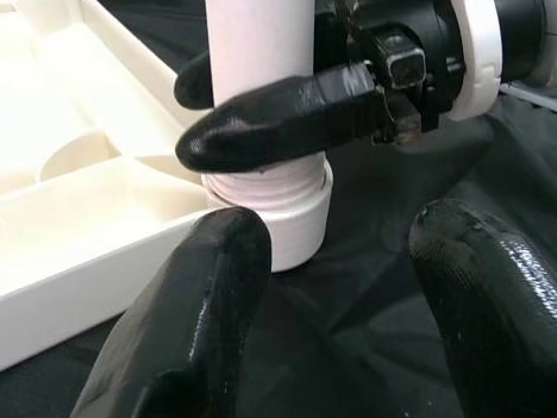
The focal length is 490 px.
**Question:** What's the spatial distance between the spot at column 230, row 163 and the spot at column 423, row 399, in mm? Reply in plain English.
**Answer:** The Euclidean distance from the spot at column 230, row 163 to the spot at column 423, row 399 measures 95 millimetres.

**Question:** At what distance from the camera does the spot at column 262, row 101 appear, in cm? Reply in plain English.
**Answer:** In this image, the depth of the spot at column 262, row 101 is roughly 14.7 centimetres.

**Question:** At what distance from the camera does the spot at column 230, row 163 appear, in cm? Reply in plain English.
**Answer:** The estimated depth of the spot at column 230, row 163 from the camera is 15.5 centimetres.

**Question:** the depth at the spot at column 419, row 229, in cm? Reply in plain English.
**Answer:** The distance between the lens and the spot at column 419, row 229 is 9.6 centimetres.

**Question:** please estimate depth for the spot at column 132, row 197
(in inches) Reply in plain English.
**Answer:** The spot at column 132, row 197 appears at a camera distance of 8.0 inches.

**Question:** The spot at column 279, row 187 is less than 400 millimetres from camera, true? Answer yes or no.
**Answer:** Yes.

